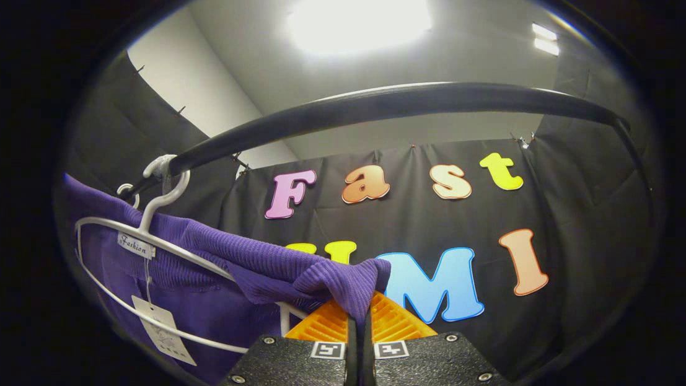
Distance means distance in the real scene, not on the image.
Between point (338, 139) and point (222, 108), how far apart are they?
154.3 cm

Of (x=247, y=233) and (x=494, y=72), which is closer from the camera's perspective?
(x=247, y=233)

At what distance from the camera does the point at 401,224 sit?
2.264 ft

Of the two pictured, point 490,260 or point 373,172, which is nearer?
point 490,260

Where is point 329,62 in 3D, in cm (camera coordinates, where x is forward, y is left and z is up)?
(151.0, 16.3, 141.6)

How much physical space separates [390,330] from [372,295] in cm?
4.0

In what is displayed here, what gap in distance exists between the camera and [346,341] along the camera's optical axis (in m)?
0.070

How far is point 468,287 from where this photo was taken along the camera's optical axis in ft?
1.423

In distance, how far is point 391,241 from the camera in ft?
2.134

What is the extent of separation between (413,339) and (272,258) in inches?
3.82

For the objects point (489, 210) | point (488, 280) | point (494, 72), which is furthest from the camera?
point (494, 72)

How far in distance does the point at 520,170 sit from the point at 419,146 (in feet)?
1.871

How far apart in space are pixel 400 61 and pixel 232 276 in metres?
2.010

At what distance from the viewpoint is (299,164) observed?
116.1cm

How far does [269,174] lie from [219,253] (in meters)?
1.125

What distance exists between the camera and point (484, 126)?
1868 millimetres

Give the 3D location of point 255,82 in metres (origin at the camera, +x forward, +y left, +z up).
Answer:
(1.770, 1.023, 1.415)

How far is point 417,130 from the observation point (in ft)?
7.223

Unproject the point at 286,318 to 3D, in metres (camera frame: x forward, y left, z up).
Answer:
(0.119, 0.046, -0.107)

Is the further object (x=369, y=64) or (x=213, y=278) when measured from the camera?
(x=369, y=64)

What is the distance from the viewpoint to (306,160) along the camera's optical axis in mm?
1172

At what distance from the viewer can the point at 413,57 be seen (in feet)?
4.304

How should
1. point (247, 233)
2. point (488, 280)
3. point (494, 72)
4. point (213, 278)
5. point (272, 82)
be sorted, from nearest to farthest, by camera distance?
point (213, 278) < point (488, 280) < point (247, 233) < point (494, 72) < point (272, 82)
